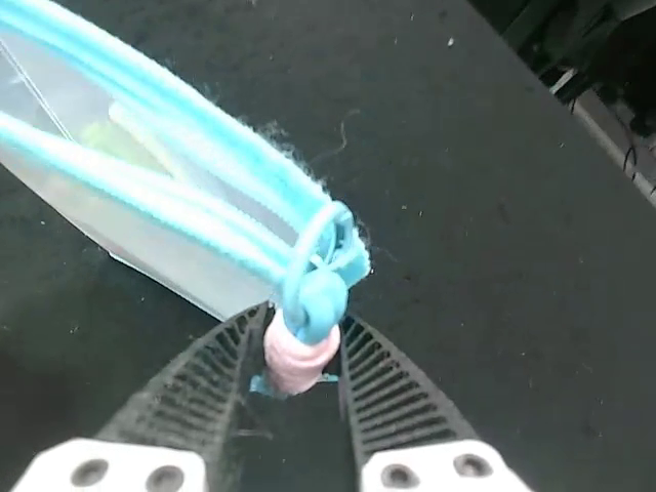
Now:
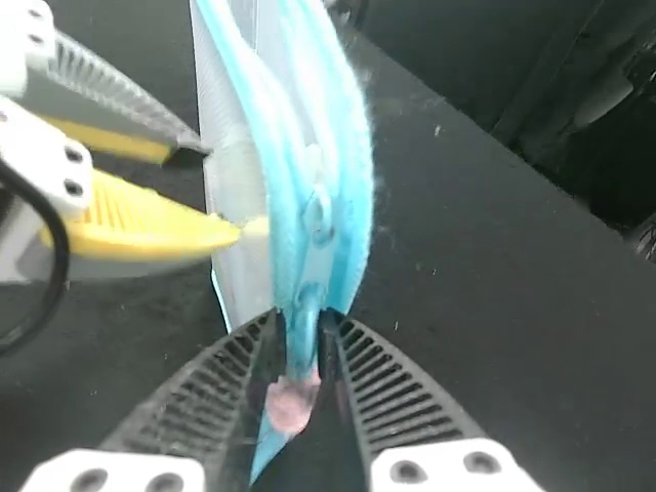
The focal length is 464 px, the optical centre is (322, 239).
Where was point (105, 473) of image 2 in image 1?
on the gripper
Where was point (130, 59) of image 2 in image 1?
out of view
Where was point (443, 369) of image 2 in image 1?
[407, 320]
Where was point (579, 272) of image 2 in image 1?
[563, 218]
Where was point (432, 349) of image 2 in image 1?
[399, 300]
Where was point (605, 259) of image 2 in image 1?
[594, 204]
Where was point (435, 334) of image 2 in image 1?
[404, 286]
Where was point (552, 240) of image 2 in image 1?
[543, 183]
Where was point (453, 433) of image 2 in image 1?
on the gripper
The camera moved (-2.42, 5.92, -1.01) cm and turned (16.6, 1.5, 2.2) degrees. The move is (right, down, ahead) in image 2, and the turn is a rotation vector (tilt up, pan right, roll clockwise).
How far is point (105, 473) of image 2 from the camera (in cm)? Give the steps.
In image 1: it moves with the camera, so can't triangulate
Depth by eye ≈ 7.0 cm
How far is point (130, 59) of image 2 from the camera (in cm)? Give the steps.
In image 1: out of view, so can't triangulate
Depth by eye ≈ 40.0 cm
